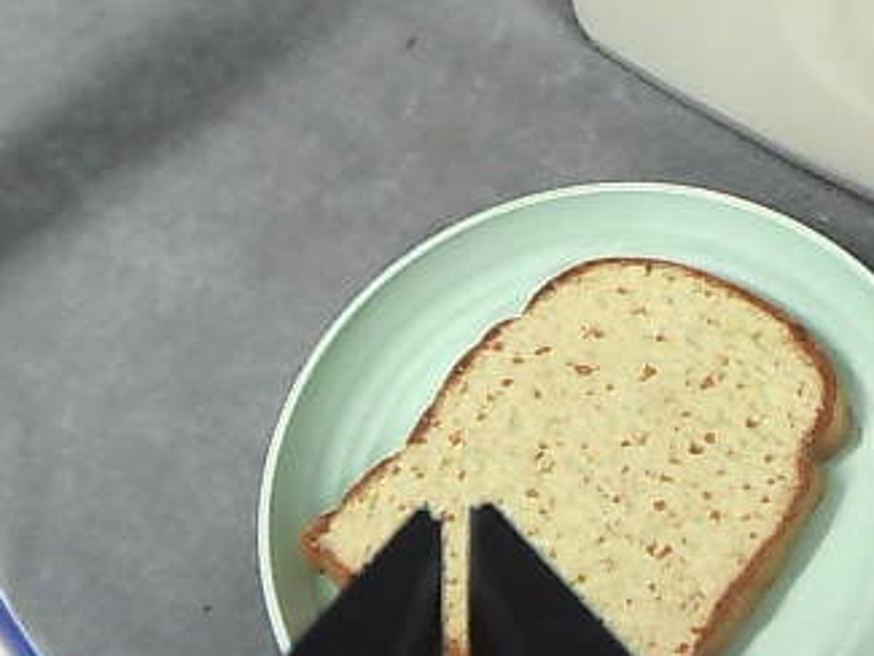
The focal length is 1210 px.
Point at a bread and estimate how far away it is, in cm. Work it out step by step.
Pixel: (652, 415)
Edge pixels: (455, 372), (761, 590)
Apparent size = √((761 − 455)² + (590 − 372)²) = 376 px
Physical size ≈ 11.2 cm
Depth = focal length × physical size ÷ apparent size = 1210 × 11.2 ÷ 376 = 36.0 cm
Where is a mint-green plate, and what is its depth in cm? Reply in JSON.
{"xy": [837, 646], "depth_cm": 31.9}
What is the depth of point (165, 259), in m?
0.465
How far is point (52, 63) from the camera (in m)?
0.552
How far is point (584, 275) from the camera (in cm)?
38.8
